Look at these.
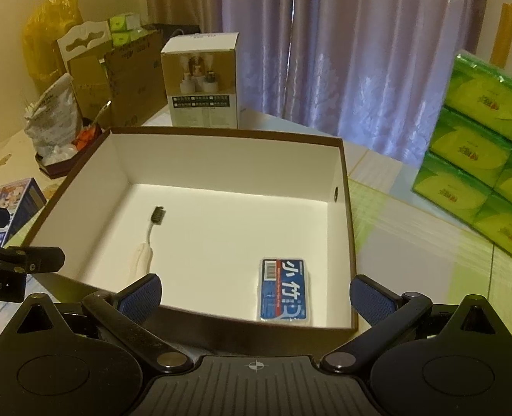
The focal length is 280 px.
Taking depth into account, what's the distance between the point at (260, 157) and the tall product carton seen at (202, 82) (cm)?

20.5cm

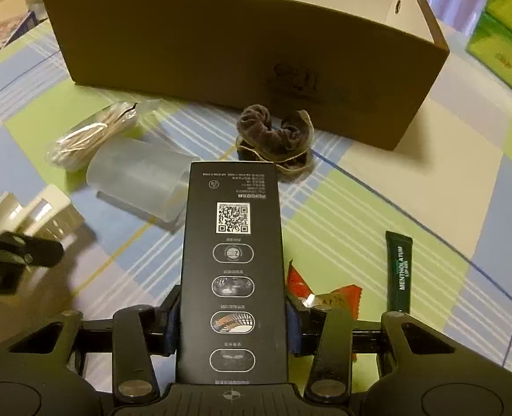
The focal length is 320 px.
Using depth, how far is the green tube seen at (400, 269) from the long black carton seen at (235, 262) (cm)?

14.8cm

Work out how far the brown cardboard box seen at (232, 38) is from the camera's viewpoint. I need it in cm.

22.4cm

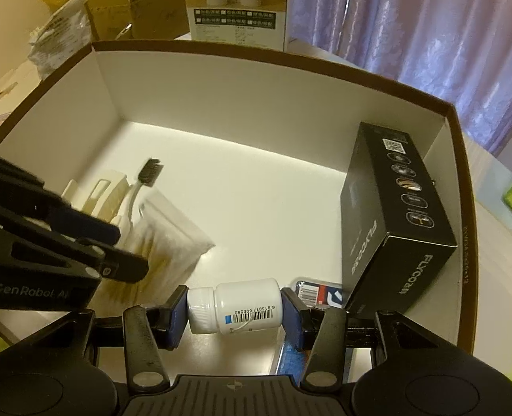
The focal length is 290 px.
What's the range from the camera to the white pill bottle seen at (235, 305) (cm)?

12.4cm

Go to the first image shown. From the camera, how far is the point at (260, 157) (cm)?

38.9cm

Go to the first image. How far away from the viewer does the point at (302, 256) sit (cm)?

37.2cm

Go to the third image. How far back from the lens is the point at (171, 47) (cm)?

22.3cm

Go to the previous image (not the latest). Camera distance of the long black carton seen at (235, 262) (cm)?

12.4cm

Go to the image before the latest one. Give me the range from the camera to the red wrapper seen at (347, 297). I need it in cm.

20.0cm

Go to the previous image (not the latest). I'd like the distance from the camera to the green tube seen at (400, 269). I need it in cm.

21.9cm

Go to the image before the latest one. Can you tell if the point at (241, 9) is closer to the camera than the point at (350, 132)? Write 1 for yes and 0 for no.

1

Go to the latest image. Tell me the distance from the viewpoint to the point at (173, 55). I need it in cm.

22.9cm

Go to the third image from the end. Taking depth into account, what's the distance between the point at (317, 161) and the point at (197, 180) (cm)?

18.4cm

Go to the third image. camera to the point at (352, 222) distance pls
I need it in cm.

20.8cm

